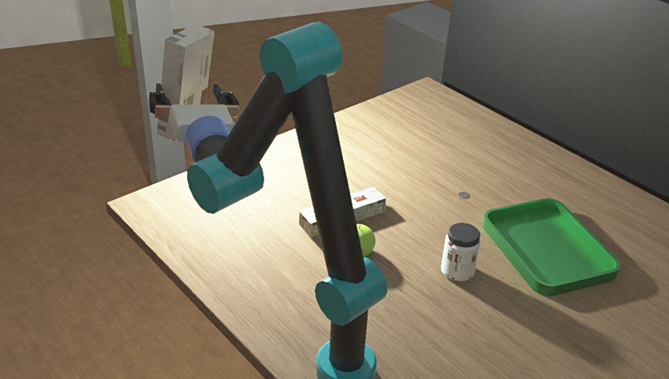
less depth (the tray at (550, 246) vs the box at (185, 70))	The box
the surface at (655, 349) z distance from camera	1.35 m
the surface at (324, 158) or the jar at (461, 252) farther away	The jar at (461, 252)
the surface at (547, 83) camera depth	1.94 m
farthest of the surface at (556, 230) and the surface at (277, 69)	The surface at (556, 230)
